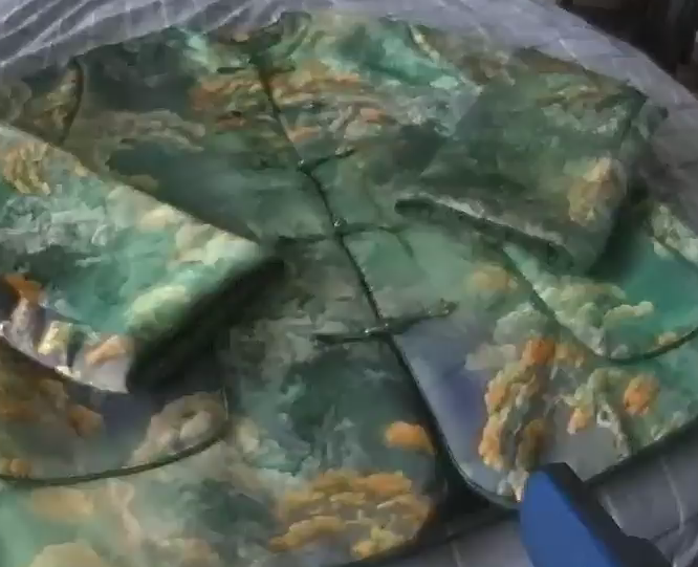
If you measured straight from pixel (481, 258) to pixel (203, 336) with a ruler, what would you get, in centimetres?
19.3 cm
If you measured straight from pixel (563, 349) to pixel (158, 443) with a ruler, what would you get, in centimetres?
24.1 cm
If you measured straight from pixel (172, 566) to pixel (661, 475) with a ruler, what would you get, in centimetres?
29.2 cm
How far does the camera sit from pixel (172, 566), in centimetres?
27.1 cm
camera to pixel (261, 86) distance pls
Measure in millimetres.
620 mm
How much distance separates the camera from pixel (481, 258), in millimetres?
435 mm
